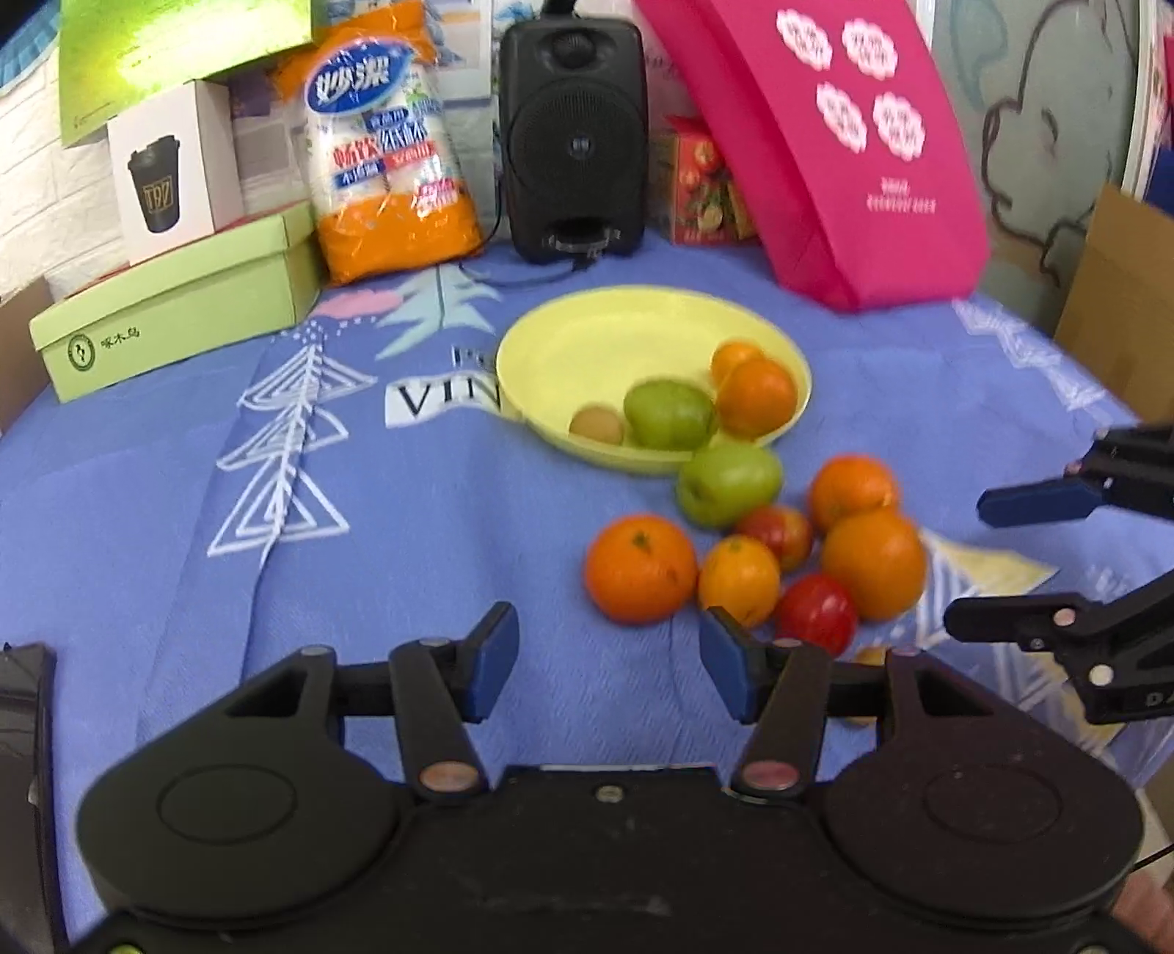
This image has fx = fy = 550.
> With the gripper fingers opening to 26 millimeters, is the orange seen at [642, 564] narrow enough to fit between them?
no
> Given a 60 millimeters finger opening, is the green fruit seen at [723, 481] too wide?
no
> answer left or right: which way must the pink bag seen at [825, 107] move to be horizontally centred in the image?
left
